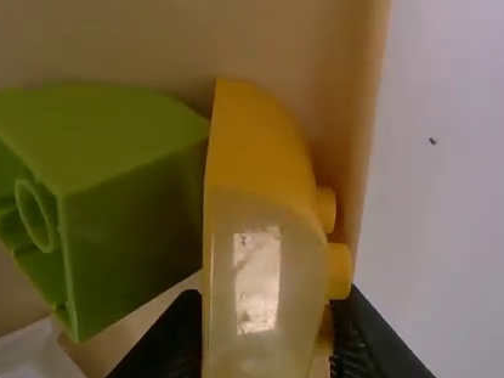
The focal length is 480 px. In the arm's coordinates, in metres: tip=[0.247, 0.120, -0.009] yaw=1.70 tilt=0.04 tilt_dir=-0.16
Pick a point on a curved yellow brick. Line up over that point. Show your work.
Curved yellow brick: pixel (256, 271)
Going straight down, the gripper lands at: (269, 313)
Error right in the picture ≈ -0.002 m
Error up in the picture ≈ 0.026 m
Picture right, in the arm's axes = (cos(yaw), sin(yaw)) = (cos(1.70), sin(1.70)) = (-0.129, 0.992)
Picture up, in the arm's axes = (-sin(yaw), cos(yaw)) = (-0.992, -0.129)
Move = error right × picture right + error up × picture up = -0.002 × (-0.129, 0.992) + 0.026 × (-0.992, -0.129) = (-0.026, -0.005) m
Target = tip + move = (0.247, 0.120) + (-0.026, -0.005) = (0.221, 0.115) m
Length of the move = √((-0.026)² + (-0.005)²) = 0.026 m
Lined up before moving (within 0.02 m)? 0.026 ≥ 0.02, so no
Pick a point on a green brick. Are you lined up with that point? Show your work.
Green brick: pixel (130, 197)
Going straight down, the gripper lands at: (269, 313)
Error right in the picture ≈ -0.020 m
Error up in the picture ≈ 0.036 m
Picture right, in the arm's axes = (cos(yaw), sin(yaw)) = (cos(1.70), sin(1.70)) = (-0.129, 0.992)
Picture up, in the arm's axes = (-sin(yaw), cos(yaw)) = (-0.992, -0.129)
Move = error right × picture right + error up × picture up = -0.020 × (-0.129, 0.992) + 0.036 × (-0.992, -0.129) = (-0.033, -0.024) m
Target = tip + move = (0.247, 0.120) + (-0.033, -0.024) = (0.214, 0.096) m
Length of the move = √((-0.033)² + (-0.024)²) = 0.041 m
Lined up (within 0.02 m)? 0.041 ≥ 0.02, so no
